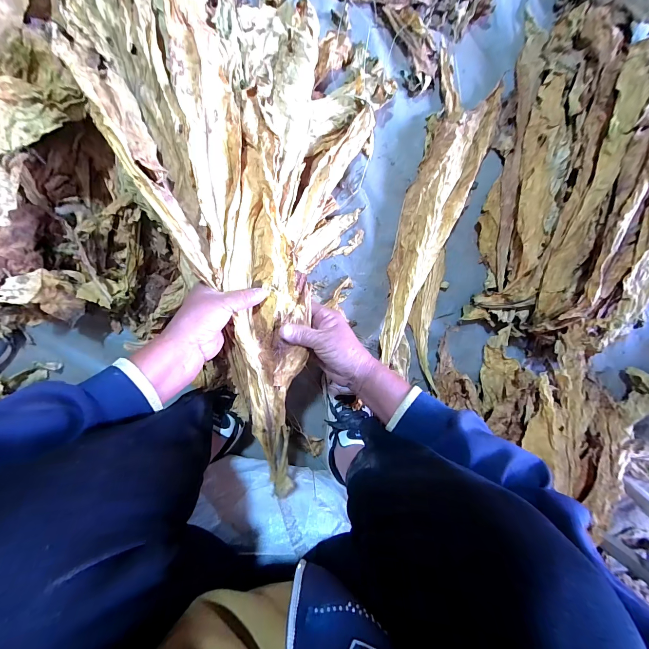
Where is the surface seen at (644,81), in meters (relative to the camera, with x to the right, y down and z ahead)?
(0.447, -0.340, 0.408)

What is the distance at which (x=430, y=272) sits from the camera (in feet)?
1.745

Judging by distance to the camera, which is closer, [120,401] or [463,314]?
[120,401]

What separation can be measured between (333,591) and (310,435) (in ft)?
1.391

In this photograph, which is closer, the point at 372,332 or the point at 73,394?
the point at 73,394

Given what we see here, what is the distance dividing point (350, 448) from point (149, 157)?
466mm

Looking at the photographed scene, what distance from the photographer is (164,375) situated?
30.4cm

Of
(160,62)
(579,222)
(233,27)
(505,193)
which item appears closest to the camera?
(160,62)

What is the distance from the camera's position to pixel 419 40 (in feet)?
1.584

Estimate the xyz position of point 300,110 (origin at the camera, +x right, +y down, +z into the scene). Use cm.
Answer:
(-3.5, -30.9, 42.1)

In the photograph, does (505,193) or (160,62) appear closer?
(160,62)

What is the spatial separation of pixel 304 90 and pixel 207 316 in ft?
1.184

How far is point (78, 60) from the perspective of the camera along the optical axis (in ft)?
1.003

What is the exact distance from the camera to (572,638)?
0.143m

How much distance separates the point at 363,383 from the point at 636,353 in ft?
2.048

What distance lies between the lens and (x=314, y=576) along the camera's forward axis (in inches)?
6.54

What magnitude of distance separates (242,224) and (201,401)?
0.779ft

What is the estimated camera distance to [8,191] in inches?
14.11

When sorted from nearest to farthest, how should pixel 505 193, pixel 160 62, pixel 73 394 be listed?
pixel 73 394, pixel 160 62, pixel 505 193

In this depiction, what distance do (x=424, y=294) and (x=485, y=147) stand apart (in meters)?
0.263

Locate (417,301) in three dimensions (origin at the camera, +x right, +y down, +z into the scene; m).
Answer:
(0.174, -0.042, 0.546)

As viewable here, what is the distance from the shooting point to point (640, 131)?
40.5cm

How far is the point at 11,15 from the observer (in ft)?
1.063
